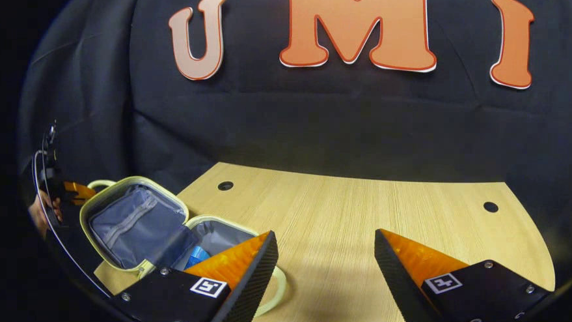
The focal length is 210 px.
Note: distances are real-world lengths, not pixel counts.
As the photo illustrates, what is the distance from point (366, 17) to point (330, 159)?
44.5 centimetres

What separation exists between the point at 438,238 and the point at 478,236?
11.9 cm

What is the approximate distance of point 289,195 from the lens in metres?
0.61

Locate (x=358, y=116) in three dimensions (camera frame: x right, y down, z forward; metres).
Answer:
(0.176, -0.124, 0.483)

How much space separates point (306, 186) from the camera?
0.64m

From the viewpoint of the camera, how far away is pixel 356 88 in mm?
437

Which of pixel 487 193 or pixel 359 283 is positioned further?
pixel 487 193

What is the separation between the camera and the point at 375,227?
450mm

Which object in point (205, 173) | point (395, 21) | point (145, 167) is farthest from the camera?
point (145, 167)

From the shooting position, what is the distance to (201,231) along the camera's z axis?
449 mm

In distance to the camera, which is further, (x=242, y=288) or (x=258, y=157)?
(x=258, y=157)

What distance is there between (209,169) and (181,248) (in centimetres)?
45.1

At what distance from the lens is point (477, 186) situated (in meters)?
0.46

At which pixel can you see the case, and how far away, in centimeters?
(207,233), 45.9 centimeters

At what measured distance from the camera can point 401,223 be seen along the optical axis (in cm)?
43.9

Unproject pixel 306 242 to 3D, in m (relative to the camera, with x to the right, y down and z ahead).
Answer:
(0.041, 0.212, 0.449)

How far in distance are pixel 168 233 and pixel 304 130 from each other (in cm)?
46.8

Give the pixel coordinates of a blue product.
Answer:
(196,256)

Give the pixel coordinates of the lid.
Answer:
[130,220]

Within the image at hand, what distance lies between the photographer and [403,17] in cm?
28.6
